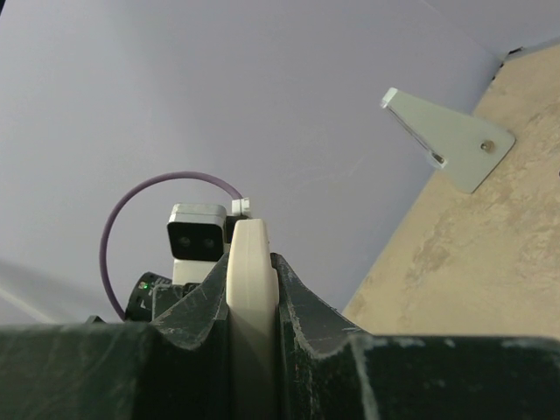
Prompt: For this image, determine the depth of the surface at x=276, y=302. Tell me briefly.
Response: Roughly 104mm.

Prompt: How far away from the viewer does the surface at x=249, y=251 sit? Tell me briefly.
Response: 113mm.

Prompt: What is the true 3D distance from the surface at x=549, y=124 to the surface at x=249, y=251? Tell me briefly.
Response: Looks like 608mm.

